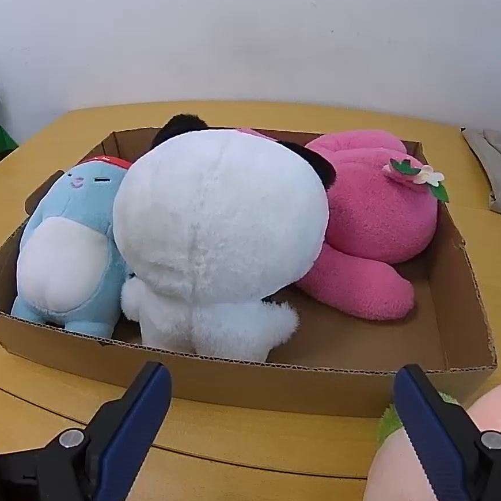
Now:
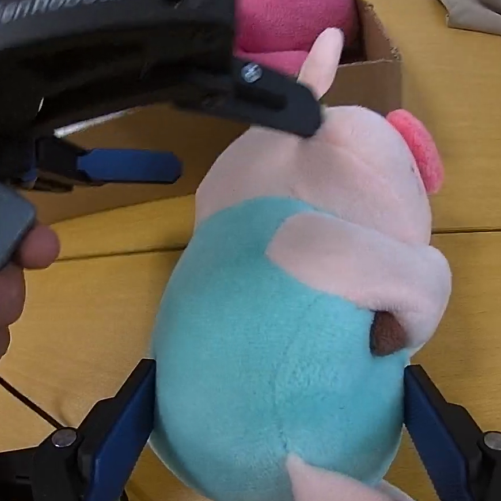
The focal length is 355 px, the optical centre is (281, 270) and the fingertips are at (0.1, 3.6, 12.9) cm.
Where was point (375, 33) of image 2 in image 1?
[464, 283]
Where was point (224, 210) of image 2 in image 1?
out of view
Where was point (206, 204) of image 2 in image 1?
out of view
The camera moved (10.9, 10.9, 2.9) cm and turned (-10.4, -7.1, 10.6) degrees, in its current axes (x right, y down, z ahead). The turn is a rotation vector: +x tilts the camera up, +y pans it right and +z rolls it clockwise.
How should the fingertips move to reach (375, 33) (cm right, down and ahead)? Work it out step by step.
Match in image 1: (464, 283)
Lens distortion: noticeable, but triangulation still works here
With the camera's turn undone = (464, 283) rotated by (10.4, 7.1, -10.6) degrees = (521, 175)
Parallax in x = 521 - 375 = 146 px
Pixels from centre = 521 - 281 = 240 px
Depth = (focal length * move right - pixels from centre * move ahead) / parallax = (355 * 10.9 - 240 * 2.9) / 146 = (3869.5 - 696) / 146 = 3173.5 / 146 = 21.7 cm
Right of the camera ~ 7.1 cm
Down from the camera ~ -17.9 cm
Offset = (right, down, depth) - fingertips = (7.1, -17.9, 21.7) - (0.1, 3.6, 12.9) = (7.0, -21.5, 8.8) cm
If I closed now, would that point be between the fingertips? no
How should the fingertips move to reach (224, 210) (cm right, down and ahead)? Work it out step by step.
Match in image 1: out of view, so can't triangulate
Estimated depth ~ 11.6 cm
Right of the camera = (x - centre x) * depth / focal length = (224 - 281) * 11.6 / 355 = -1.9 cm
Down from the camera = (y - centre y) * depth / focal length = (210 - 270) * 11.6 / 355 = -2.0 cm
Offset = (right, down, depth) - fingertips = (-1.9, -2.0, 11.6) - (0.1, 3.6, 12.9) = (-2.0, -5.6, -1.3) cm
If I closed now, would that point be between the fingertips? no
